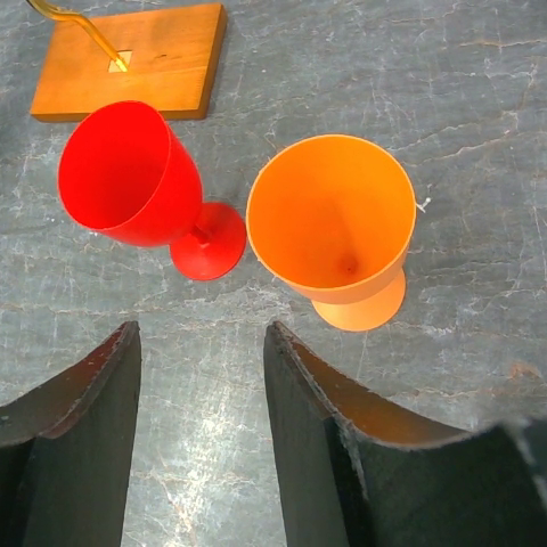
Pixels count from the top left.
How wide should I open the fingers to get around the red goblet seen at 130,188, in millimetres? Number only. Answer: 73
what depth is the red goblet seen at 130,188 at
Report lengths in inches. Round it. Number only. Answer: 14
